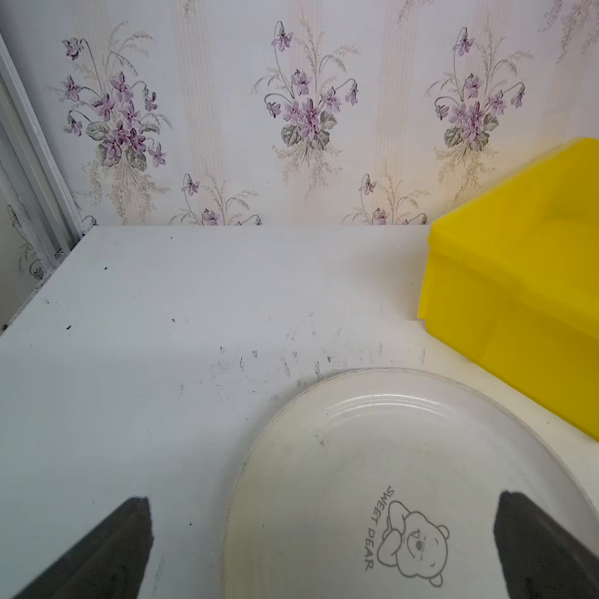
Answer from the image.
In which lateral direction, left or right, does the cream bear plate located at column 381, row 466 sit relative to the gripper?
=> right
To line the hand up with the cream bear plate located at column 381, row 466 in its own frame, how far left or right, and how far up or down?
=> right 3.8 cm, then down 10.2 cm
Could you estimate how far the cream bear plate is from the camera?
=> about 23.3 cm
